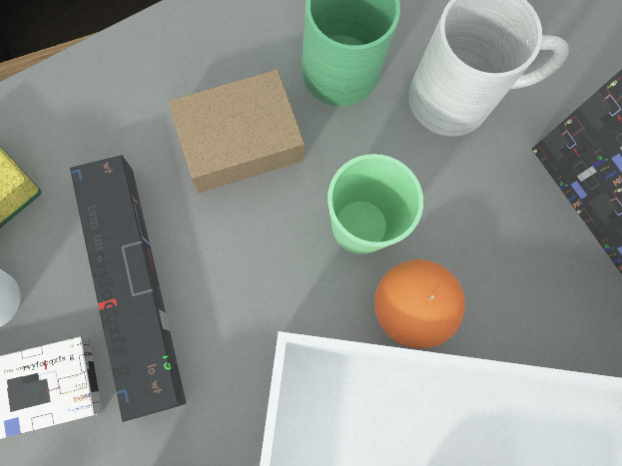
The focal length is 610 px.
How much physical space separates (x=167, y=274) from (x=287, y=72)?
0.661ft

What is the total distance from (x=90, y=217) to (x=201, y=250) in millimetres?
89

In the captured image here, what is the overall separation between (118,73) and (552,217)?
1.268 feet

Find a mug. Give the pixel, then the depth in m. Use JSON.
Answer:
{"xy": [483, 44], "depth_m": 0.494}

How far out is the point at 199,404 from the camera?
1.505 feet

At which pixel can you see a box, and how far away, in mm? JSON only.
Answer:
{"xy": [23, 391], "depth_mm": 433}

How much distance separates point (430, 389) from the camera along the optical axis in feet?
1.534

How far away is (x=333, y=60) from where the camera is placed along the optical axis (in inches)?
17.64

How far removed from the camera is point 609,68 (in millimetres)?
541

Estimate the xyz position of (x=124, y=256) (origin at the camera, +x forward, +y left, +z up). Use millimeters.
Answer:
(445, 138, -18)

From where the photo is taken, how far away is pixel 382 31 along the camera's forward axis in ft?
1.592

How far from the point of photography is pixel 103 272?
44.1cm

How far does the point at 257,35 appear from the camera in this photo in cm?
53.1

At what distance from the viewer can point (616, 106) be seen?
1.327 ft

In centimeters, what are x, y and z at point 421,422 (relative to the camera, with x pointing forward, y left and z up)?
(46.2, -8.4, -14.4)
